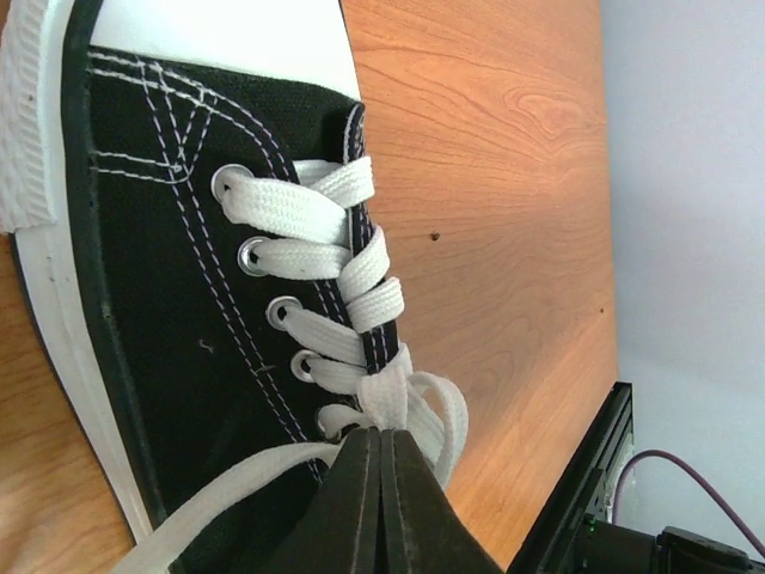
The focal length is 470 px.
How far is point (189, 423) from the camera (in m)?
0.103
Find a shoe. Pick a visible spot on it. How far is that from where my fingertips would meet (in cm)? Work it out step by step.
Where the fingertips would meet: pixel (381, 457), depth: about 9.5 cm
Shoe: pixel (187, 188), depth: about 9.6 cm
Forward = object depth - fingertip depth = 9.6 - 9.5 = 0.1 cm
Right of the fingertips: about -4.0 cm
Down from the fingertips: about -5.5 cm
Total distance = sqrt(forward^2 + right^2 + down^2) = sqrt(0.1^2 + (-4.0)^2 + (-5.5)^2) = 6.8 cm
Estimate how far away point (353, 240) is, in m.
0.113
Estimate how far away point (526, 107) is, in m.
0.349
